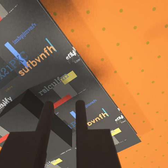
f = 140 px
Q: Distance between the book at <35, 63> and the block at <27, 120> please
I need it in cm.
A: The estimated distance from the block at <27, 120> to the book at <35, 63> is 6.0 centimeters.
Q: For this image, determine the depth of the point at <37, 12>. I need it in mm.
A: From the lens, the point at <37, 12> is about 121 millimeters away.
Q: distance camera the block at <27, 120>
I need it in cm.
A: The block at <27, 120> is at a depth of 14.0 centimeters.
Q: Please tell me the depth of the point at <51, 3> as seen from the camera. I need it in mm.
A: In camera coordinates, the point at <51, 3> has a depth of 132 millimeters.
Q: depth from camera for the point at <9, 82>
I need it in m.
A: The camera is separated from the point at <9, 82> by 0.149 meters.
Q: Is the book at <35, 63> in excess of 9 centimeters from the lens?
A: yes
